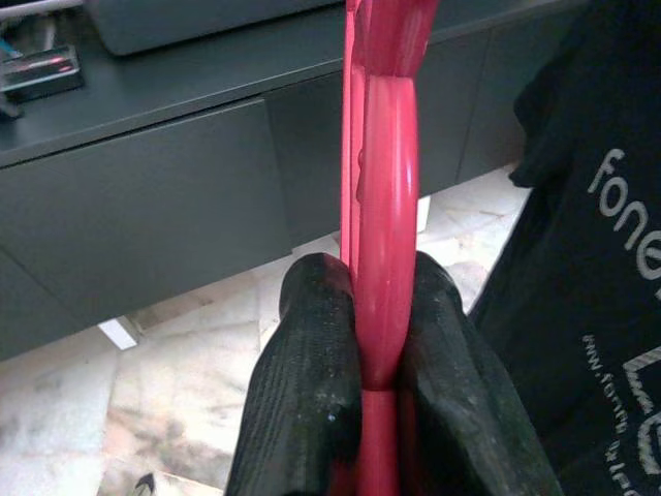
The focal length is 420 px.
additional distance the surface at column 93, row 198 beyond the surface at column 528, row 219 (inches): 3.0
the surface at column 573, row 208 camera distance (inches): 13.7
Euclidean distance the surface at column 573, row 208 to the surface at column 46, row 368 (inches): 41.7
